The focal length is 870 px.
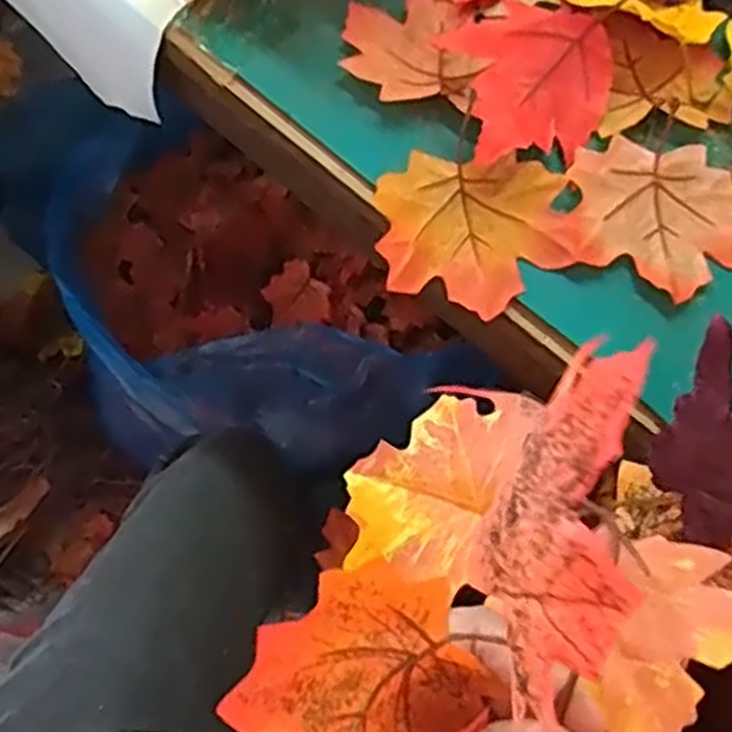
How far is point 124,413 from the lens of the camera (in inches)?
39.40

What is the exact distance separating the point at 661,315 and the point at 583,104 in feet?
0.373

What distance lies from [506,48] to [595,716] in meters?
0.312

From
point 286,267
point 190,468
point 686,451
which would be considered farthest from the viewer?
point 286,267

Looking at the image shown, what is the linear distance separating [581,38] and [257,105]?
16.0cm

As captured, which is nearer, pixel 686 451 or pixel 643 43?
pixel 686 451

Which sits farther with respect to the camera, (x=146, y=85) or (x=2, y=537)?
(x=2, y=537)

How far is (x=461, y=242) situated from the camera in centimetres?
40.2

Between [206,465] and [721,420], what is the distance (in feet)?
1.313

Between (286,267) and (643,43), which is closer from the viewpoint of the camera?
(643,43)

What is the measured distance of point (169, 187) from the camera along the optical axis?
1076 millimetres

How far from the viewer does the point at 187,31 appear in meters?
0.443

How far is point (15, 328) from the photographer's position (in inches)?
44.32

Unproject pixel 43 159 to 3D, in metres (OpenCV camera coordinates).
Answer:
(-0.371, -0.236, 1.004)

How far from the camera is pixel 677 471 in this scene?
326mm

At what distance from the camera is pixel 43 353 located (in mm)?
1077

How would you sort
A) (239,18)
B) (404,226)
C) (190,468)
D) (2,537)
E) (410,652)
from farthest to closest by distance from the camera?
(2,537)
(190,468)
(239,18)
(404,226)
(410,652)

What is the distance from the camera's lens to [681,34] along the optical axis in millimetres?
435

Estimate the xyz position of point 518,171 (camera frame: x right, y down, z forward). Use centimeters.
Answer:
(7.0, -9.0, 40.8)

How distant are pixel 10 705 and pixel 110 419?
0.537 meters

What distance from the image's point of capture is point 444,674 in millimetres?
246

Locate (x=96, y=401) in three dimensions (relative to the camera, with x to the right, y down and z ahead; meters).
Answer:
(-0.308, 0.041, 0.986)

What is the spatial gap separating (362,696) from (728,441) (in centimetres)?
17.6
